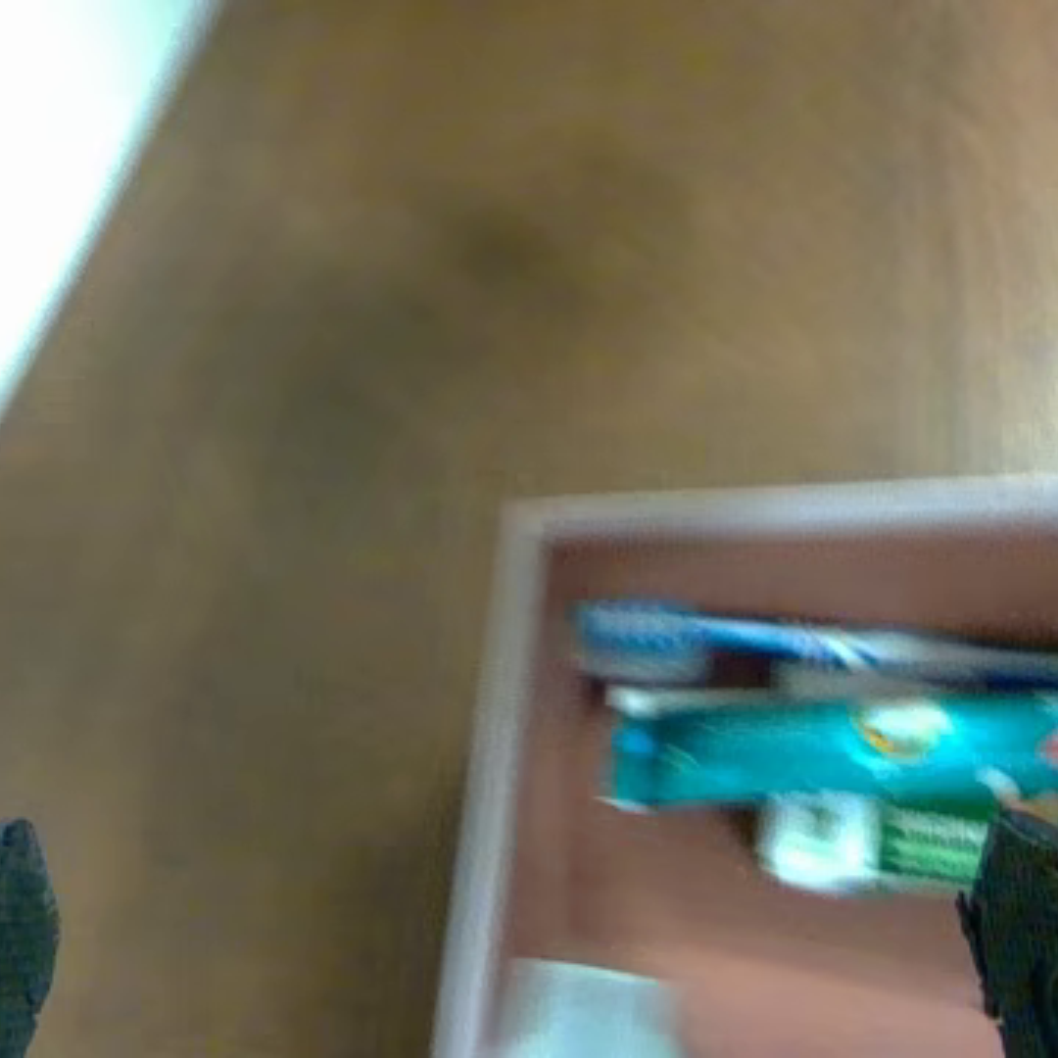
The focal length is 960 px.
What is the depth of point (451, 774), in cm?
29.6
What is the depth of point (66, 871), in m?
0.311
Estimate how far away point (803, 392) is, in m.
0.335
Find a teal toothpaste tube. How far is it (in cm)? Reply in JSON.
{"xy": [715, 747], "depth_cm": 23.6}
